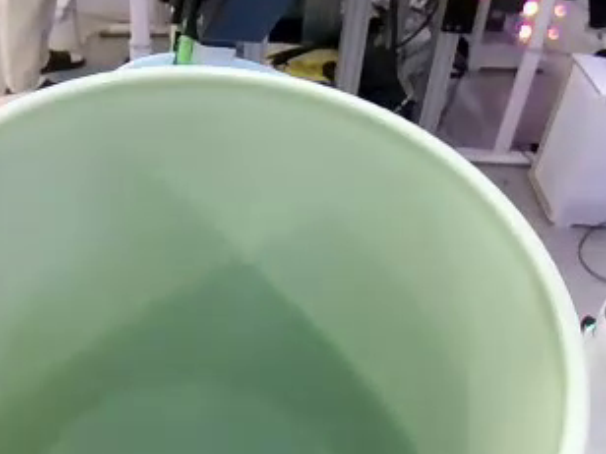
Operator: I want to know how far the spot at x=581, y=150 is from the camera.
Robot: 1.98 m
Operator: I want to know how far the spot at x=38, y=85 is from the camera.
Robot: 2.31 m
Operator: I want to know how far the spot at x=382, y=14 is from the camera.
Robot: 2.18 m
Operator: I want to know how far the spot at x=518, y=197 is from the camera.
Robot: 2.25 m
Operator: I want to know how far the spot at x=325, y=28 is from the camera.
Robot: 2.37 m
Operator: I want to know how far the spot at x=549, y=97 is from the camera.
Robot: 2.64 m
